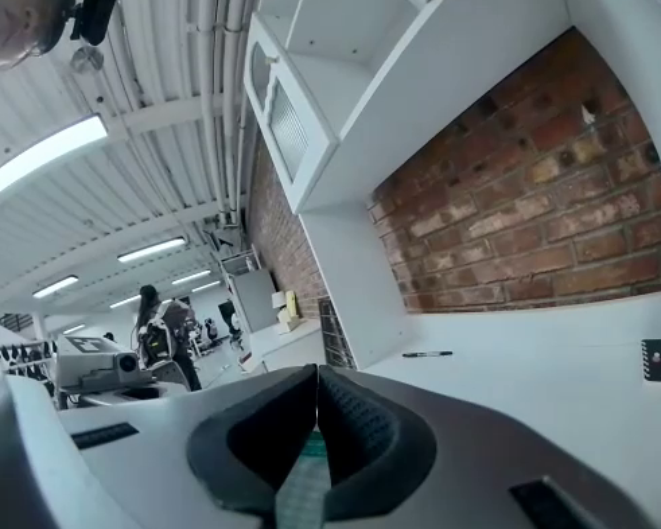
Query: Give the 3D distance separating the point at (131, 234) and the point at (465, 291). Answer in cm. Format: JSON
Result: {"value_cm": 419.1}
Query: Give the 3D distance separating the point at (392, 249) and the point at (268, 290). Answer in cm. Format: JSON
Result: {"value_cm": 222.2}
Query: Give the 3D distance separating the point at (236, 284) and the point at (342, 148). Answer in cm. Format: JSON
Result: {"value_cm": 255.4}
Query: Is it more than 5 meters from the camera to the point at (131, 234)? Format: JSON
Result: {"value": false}
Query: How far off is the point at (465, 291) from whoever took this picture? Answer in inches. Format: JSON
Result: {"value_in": 21.0}
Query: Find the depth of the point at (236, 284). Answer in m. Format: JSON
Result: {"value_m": 2.521}
